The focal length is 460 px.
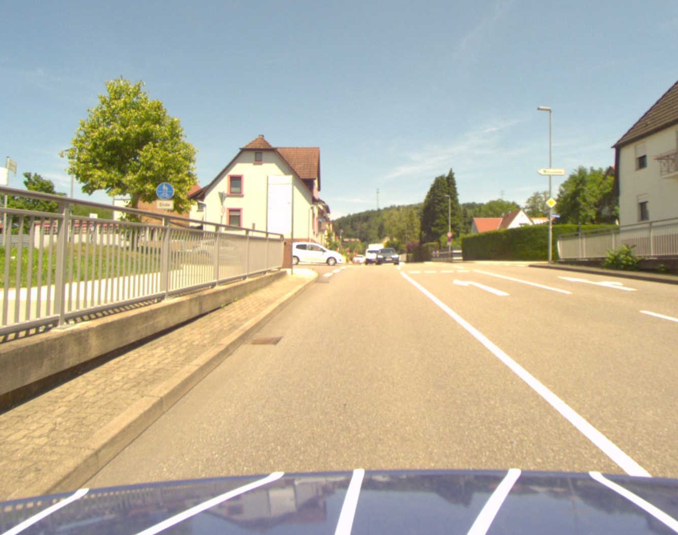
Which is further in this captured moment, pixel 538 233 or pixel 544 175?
pixel 538 233

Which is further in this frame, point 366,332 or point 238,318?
point 238,318

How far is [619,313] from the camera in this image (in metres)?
8.90

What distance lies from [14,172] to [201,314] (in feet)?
48.5

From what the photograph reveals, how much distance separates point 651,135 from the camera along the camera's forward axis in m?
23.0

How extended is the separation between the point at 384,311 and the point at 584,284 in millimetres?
7813

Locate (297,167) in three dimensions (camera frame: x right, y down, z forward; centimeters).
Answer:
(-365, -906, 4130)

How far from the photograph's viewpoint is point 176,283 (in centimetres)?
756

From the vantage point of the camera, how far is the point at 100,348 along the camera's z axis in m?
5.12

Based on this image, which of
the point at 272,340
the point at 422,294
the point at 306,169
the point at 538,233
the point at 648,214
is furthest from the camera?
the point at 306,169

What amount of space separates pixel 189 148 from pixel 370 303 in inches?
583

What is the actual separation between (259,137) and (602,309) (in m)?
34.6

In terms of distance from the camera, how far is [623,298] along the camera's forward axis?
10943 mm

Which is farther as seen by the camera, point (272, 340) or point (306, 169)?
point (306, 169)

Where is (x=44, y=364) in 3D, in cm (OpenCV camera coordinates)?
(-259, 85, 426)

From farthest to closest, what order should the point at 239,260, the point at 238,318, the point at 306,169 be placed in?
the point at 306,169
the point at 239,260
the point at 238,318

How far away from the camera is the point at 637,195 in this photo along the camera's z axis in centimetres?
2460

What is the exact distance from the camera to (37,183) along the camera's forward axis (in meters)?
57.6

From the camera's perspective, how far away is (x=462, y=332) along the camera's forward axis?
7680mm

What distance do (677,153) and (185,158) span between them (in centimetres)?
2372

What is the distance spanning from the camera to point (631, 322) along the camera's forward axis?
796 cm

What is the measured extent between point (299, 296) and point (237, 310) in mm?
3140

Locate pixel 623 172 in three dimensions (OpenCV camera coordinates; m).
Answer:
(16.57, -5.55, 25.72)
